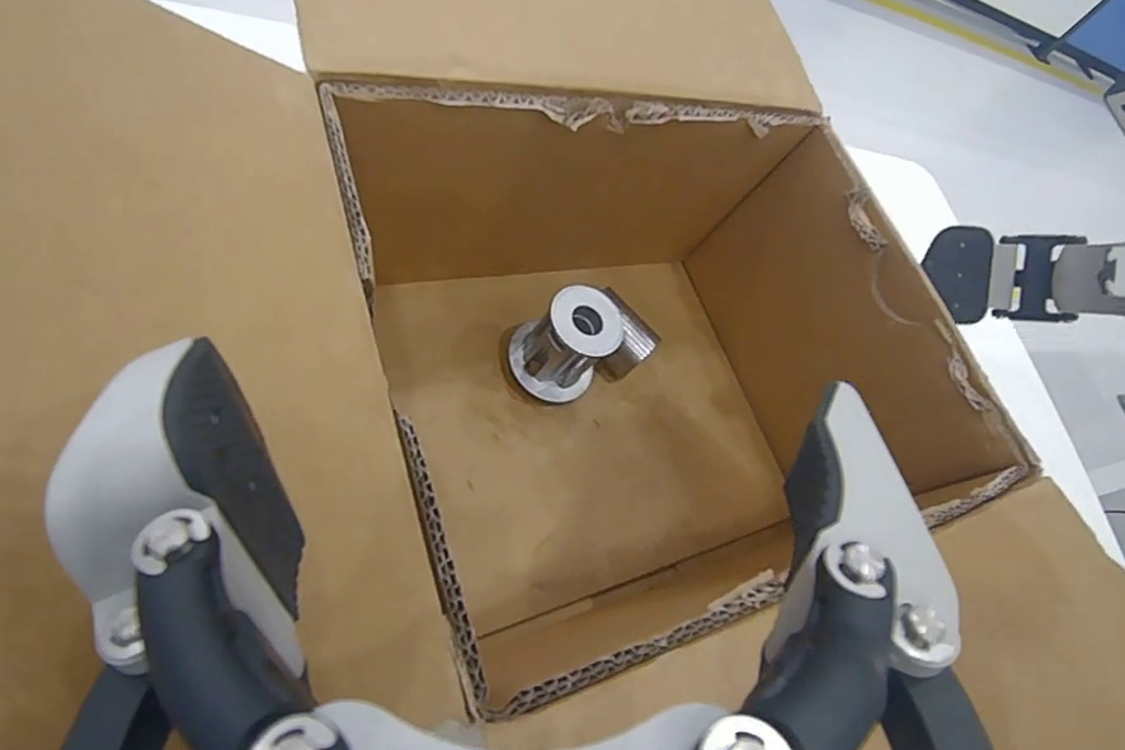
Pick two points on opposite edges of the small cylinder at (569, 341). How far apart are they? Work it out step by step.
Physical size ≈ 7.4 cm
Opposite edges: (523, 388), (611, 300)
Apparent size = √((611 - 523)² + (388 - 300)²) = 124 px
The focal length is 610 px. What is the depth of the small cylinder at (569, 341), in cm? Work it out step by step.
Depth = focal length · physical size / apparent size = 610 · 7.4 / 124 = 36.4 cm
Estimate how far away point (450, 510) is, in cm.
33.0
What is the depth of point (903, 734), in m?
0.078
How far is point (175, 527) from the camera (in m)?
0.079
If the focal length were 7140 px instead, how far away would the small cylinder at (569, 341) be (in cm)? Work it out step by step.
Depth = focal length · physical size / apparent size = 7140 · 7.4 / 124 = 426.1 cm
